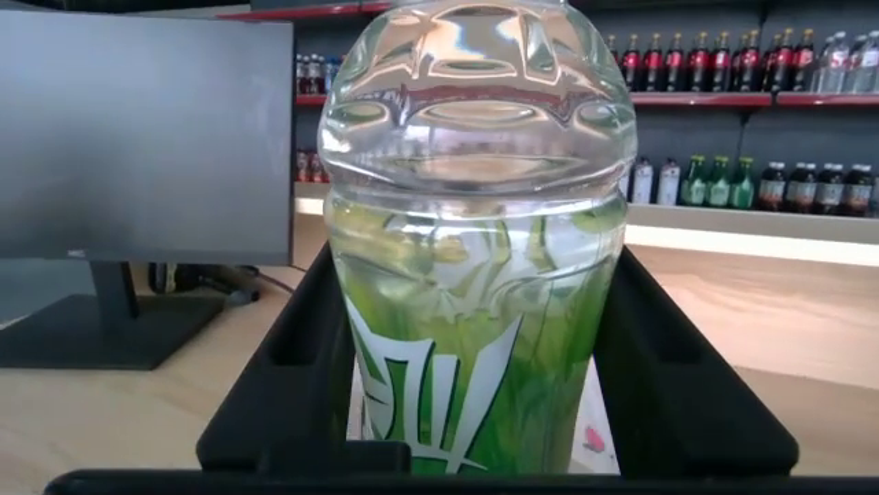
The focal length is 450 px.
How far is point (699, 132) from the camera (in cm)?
177.8
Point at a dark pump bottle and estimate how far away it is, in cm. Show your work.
Position in the image: (701, 66)
Edges: (699, 36), (699, 91)
Span in pixels = 91 − 36 = 55 px
Physical span ≈ 19.4 cm
Distance from the camera = focal length × physical span ÷ span in pixels = 450 × 19.4 ÷ 55 = 158.7 cm
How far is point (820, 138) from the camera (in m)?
1.651
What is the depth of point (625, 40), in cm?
164.0
